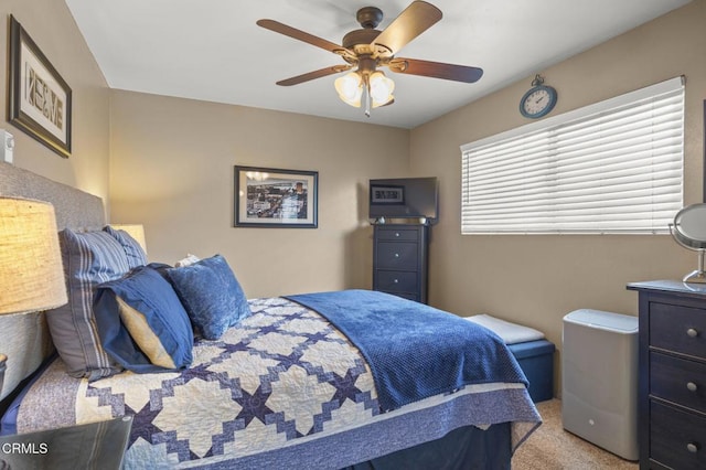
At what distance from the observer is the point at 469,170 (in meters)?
3.59

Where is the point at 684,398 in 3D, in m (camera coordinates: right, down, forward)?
(1.50, 0.74, 1.65)

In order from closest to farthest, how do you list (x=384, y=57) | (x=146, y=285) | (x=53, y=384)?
(x=53, y=384), (x=146, y=285), (x=384, y=57)

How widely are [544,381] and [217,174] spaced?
3343 mm

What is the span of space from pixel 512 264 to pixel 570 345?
95 centimetres

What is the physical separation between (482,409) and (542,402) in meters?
1.37

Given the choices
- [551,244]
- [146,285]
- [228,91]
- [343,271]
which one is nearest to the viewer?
[146,285]

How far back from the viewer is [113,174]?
325 cm

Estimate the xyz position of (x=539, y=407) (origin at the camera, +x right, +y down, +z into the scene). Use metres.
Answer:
(1.34, 1.23, 2.61)

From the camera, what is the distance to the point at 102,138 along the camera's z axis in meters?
2.93

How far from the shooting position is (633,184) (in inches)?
89.3

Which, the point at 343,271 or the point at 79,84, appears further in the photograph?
the point at 343,271

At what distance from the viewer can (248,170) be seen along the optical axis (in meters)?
3.71

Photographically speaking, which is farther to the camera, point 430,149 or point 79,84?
point 430,149

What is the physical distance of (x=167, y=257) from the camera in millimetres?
3414

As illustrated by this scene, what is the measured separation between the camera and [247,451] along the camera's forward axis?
4.00 feet

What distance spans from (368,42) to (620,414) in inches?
95.8

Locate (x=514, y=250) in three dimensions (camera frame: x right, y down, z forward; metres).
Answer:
(1.37, 0.14, 3.09)

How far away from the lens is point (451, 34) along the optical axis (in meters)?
2.32

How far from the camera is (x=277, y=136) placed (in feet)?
12.6

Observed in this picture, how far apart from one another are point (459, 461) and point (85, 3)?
309 centimetres

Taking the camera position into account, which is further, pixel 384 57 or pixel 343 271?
pixel 343 271

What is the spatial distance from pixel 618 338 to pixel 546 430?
2.51 feet
